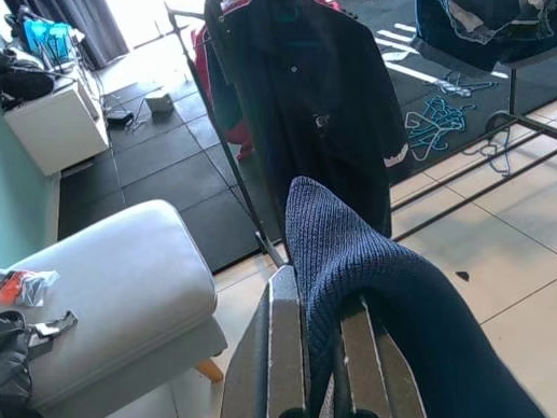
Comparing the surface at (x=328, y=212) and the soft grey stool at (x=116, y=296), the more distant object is the soft grey stool at (x=116, y=296).
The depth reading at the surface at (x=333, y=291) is 7.8 centimeters.
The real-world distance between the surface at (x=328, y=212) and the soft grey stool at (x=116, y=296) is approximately 89.0 centimeters.
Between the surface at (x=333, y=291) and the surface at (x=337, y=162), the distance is 82.0 centimeters.
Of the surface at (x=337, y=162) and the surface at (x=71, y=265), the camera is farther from the surface at (x=71, y=265).
